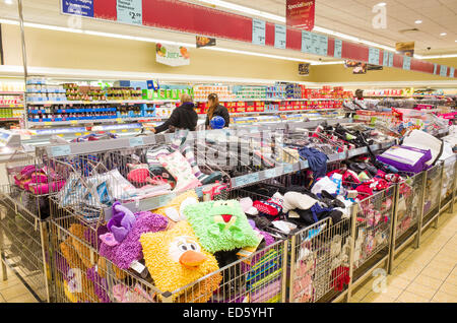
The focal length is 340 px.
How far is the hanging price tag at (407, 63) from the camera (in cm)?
935.2
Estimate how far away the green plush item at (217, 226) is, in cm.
165.4
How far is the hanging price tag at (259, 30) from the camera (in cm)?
434.4
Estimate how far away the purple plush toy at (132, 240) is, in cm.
162.9
